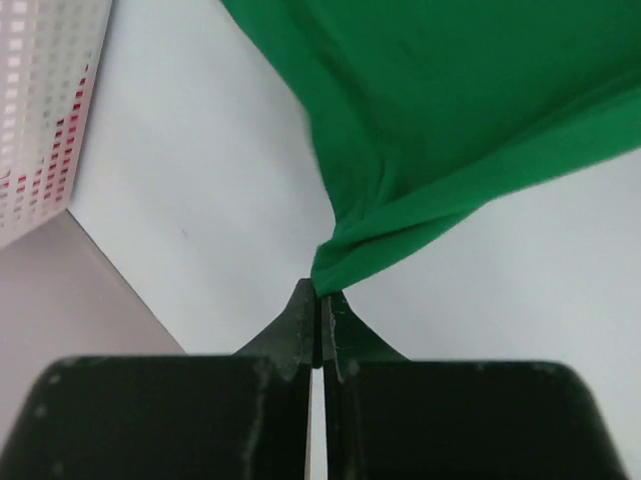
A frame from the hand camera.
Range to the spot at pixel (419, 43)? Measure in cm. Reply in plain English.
From the viewpoint of this photo, the spot at pixel (419, 43) is 19.8 centimetres away.
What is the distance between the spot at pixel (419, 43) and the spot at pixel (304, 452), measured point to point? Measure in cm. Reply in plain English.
From the spot at pixel (419, 43) to the spot at pixel (304, 452) it is 19.3 centimetres.
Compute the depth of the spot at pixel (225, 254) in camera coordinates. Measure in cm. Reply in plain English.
The camera is separated from the spot at pixel (225, 254) by 31.0 centimetres.
